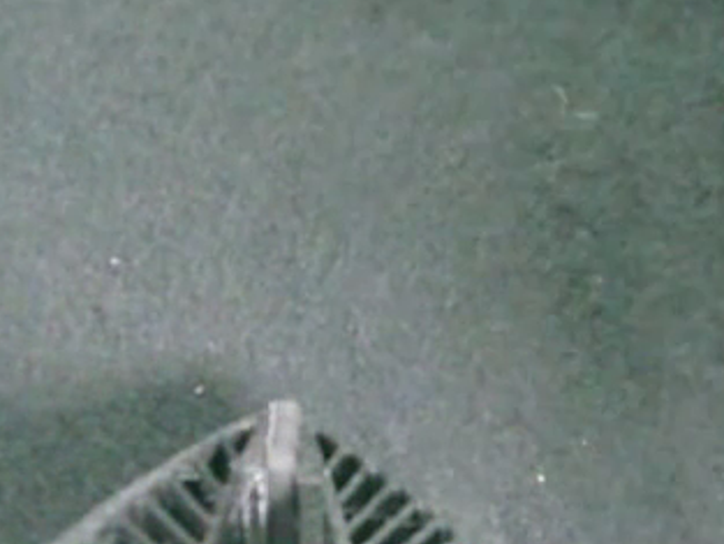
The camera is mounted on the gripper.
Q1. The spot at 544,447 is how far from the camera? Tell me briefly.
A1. Estimated at 13.0 centimetres.

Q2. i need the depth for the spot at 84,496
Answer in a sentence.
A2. The spot at 84,496 sits about 13.9 centimetres away.

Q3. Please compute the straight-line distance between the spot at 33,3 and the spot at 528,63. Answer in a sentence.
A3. It's about 6.9 centimetres.

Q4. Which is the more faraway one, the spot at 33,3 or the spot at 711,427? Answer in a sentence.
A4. The spot at 33,3 is further.

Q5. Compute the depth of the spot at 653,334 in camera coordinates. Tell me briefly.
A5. Looks like 12.9 centimetres.

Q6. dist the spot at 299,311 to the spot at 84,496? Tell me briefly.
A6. Roughly 3.8 centimetres.

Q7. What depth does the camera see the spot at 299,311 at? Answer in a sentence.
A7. It's roughly 13.7 centimetres from the lens.

